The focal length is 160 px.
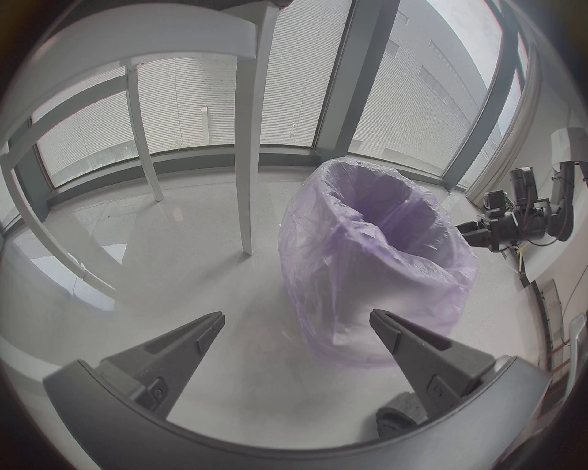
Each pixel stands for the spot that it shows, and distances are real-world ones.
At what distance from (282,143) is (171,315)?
70.6 cm

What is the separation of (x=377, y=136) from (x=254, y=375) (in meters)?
1.05

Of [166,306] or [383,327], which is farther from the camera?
[166,306]

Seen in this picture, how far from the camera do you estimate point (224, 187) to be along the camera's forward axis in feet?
1.65

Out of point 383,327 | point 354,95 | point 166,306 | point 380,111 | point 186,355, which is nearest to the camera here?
point 186,355

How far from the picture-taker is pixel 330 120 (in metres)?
0.52

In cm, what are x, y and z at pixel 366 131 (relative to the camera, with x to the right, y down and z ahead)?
(36.4, -52.7, 66.8)

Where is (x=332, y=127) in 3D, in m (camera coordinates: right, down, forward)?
(0.146, -0.411, 0.519)

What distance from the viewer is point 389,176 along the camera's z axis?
0.23 m

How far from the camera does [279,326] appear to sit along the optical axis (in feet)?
0.92

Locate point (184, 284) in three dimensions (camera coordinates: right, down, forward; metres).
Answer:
(-0.233, 0.102, 0.290)

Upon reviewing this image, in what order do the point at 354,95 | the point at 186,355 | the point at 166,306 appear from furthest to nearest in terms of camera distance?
the point at 354,95, the point at 166,306, the point at 186,355

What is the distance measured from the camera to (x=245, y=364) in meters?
0.23

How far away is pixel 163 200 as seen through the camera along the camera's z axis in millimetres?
417

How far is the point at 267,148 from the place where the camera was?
606 millimetres

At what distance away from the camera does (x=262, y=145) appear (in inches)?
24.23

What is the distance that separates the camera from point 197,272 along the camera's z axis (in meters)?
0.31

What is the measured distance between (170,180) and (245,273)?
0.48m

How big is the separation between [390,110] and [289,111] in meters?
0.52

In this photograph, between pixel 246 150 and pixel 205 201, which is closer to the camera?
pixel 246 150

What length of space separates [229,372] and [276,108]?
78.7 cm

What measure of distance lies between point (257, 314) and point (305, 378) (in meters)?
0.15

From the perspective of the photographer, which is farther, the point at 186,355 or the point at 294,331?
the point at 294,331
